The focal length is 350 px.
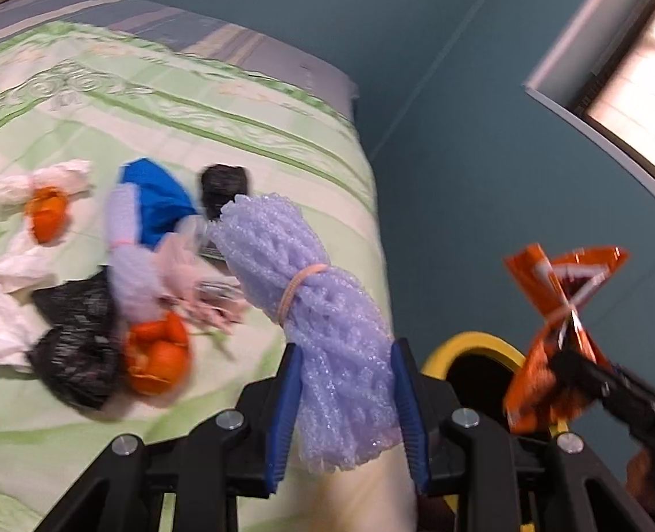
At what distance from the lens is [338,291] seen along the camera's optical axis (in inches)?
5.06

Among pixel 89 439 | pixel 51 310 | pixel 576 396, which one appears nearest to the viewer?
pixel 576 396

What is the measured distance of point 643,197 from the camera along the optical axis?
0.420 meters

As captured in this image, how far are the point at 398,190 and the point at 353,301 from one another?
133.5 centimetres

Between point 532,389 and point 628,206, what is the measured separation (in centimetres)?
52.7

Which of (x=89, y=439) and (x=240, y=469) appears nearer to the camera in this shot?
(x=240, y=469)

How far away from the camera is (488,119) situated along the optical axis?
94.8 centimetres

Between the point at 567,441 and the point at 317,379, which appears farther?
the point at 317,379

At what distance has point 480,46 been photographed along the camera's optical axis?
44.00 inches

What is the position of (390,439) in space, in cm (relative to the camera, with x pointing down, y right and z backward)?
(5.7, 2.0, -10.5)

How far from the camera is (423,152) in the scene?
1.296 m

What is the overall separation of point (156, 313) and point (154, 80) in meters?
0.543

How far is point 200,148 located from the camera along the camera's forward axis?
474 millimetres

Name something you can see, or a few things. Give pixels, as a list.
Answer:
- foam net (328, 335)

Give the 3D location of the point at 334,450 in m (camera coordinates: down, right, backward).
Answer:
(0.057, 0.002, -0.099)

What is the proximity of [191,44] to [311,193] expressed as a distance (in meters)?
0.855

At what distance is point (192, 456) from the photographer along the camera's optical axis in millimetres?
65

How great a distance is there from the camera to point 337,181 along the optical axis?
0.555 m
